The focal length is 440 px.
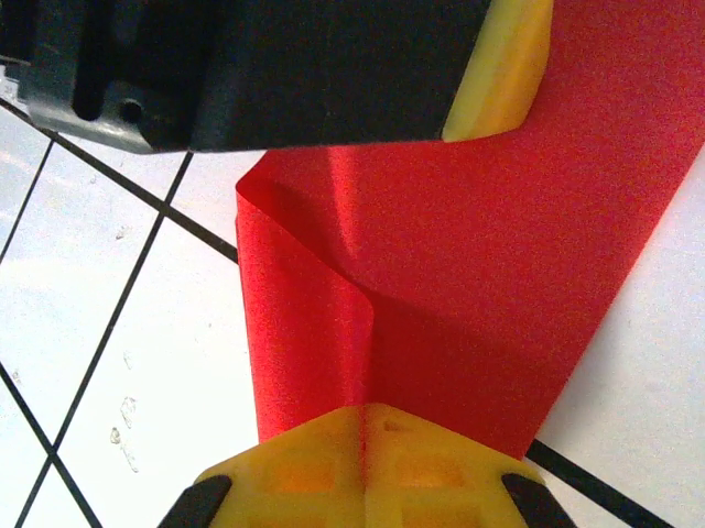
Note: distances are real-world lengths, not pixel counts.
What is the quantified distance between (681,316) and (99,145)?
204mm

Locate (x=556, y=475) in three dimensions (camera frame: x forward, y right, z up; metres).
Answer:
(0.080, 0.038, -0.038)

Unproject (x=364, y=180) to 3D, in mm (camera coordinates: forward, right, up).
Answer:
(111, 3, 22)

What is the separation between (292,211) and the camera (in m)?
0.122

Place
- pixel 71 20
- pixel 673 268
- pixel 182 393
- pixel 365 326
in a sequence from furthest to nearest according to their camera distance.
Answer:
pixel 182 393 > pixel 365 326 > pixel 673 268 > pixel 71 20

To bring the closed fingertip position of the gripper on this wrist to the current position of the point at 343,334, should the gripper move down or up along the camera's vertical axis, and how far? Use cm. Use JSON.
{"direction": "up", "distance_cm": 1.8}

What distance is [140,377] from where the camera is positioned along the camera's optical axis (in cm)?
14.2

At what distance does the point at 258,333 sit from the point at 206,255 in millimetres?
37

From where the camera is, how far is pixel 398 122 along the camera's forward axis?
0.063 meters

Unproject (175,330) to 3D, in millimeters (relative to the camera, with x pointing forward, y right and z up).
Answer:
(138, -56, -20)

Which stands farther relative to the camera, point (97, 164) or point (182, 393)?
point (97, 164)

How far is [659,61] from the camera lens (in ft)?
0.273

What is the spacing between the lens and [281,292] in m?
0.115

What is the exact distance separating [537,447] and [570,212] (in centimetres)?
4.6

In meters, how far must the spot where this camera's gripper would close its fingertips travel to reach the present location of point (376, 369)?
0.014

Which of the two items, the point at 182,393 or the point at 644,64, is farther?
the point at 182,393

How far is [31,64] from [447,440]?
0.080 m

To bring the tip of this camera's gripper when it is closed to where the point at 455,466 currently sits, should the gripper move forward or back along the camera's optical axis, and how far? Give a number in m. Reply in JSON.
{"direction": "back", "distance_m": 0.025}

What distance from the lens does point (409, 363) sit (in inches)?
3.83

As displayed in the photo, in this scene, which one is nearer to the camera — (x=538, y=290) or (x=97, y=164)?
(x=538, y=290)

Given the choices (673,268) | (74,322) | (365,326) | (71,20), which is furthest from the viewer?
(74,322)

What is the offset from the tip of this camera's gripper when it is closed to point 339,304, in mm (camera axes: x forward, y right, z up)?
(16, -5, 26)

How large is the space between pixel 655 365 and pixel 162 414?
0.425 feet

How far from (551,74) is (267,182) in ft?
0.259

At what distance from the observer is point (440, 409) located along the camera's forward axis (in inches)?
3.62

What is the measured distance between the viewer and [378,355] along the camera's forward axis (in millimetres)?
101

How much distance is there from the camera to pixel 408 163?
0.106 m
